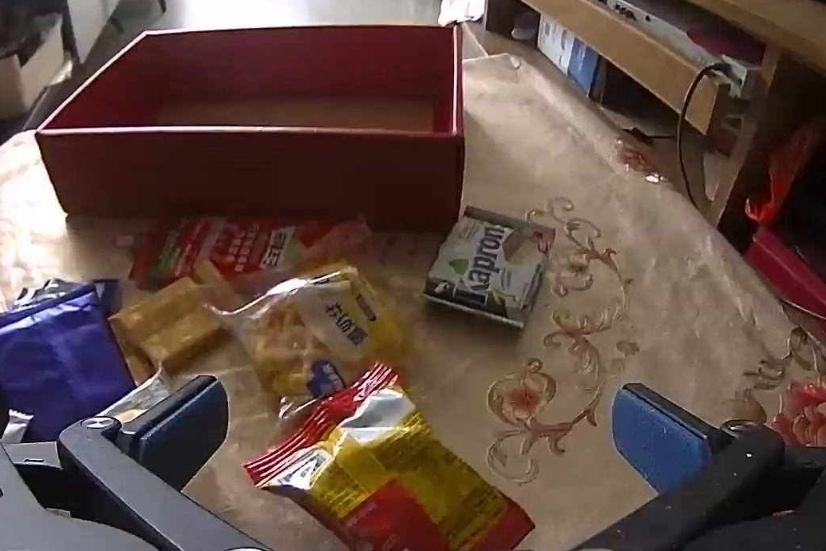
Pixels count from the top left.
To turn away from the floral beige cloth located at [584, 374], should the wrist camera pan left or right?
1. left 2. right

1.

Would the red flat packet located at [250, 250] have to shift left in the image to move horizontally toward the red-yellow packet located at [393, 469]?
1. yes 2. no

2.

